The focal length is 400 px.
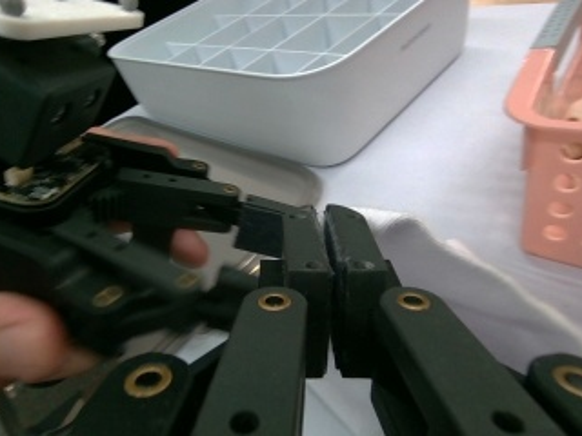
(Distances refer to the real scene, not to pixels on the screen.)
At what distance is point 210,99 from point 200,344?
0.669ft

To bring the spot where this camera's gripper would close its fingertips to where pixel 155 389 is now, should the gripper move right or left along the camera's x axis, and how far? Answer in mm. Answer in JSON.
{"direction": "left", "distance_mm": 26}

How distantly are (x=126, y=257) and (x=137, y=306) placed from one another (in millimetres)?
15

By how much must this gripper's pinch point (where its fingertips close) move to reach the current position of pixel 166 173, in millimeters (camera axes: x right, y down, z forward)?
(-62, -26, 59)

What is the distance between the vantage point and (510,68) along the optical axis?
33.6 centimetres

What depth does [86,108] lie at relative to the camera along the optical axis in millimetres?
145

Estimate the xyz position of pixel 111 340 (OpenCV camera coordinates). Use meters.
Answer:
(-0.050, 0.034, 0.110)

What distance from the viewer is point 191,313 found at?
114 mm

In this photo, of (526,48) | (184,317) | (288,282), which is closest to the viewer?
(288,282)

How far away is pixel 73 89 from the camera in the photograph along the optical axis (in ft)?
0.42

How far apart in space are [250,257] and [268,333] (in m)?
0.19

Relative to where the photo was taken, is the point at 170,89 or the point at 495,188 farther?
the point at 170,89

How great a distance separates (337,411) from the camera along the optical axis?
169 mm

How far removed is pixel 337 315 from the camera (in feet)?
0.27

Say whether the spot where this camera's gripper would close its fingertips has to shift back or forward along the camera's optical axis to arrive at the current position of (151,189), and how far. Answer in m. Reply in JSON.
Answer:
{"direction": "forward", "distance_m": 0.042}

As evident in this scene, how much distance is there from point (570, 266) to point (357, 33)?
0.28 m

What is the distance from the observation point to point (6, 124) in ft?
0.38

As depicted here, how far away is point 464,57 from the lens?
369 mm

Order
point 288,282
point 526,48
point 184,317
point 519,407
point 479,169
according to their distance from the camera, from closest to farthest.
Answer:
point 519,407 → point 288,282 → point 184,317 → point 479,169 → point 526,48

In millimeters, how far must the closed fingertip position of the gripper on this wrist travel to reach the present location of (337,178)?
179

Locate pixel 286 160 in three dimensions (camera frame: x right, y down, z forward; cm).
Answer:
(-0.4, -4.5, 31.3)

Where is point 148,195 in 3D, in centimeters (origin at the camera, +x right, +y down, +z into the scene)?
(-5.6, -0.9, 15.6)

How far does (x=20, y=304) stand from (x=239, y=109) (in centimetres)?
23.1

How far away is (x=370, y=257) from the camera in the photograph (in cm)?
8.1

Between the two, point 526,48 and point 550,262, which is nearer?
point 550,262

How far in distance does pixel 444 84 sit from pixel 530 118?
21.3cm

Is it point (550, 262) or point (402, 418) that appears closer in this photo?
point (402, 418)
